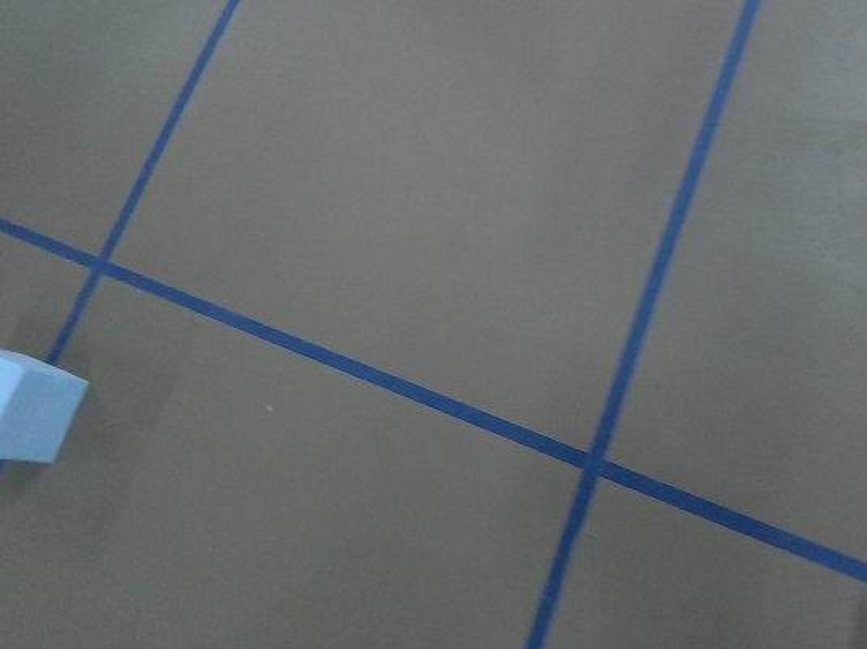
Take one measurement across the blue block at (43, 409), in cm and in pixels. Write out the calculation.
True size ~ 6.7 cm
Endpoints: (43, 362), (43, 461)
Apparent size = 461 - 362 = 99 px
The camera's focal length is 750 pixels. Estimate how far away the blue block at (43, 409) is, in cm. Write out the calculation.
Depth = focal length * true size / apparent size = 750 * 6.7 / 99 = 50.8 cm
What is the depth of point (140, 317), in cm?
53.1
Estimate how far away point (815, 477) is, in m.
0.413
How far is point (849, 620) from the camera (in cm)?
38.9
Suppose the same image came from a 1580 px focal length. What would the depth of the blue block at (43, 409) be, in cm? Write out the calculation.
Depth = focal length * true size / apparent size = 1580 * 6.7 / 99 = 106.9 cm
